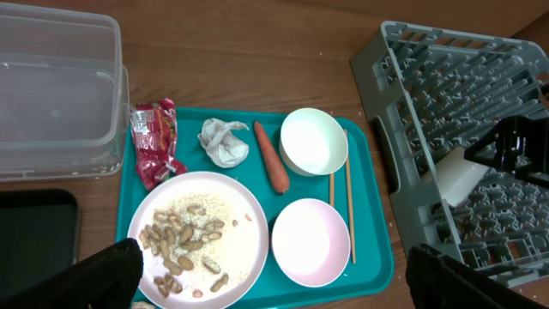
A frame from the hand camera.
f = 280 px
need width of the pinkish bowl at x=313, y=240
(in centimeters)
~11.5 centimeters
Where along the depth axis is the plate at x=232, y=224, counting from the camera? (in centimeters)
~40.8 centimeters
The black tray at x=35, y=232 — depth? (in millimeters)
~340 millimeters
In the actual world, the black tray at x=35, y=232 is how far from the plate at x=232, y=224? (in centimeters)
~24.2 centimeters
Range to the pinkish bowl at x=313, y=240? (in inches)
~16.9 inches
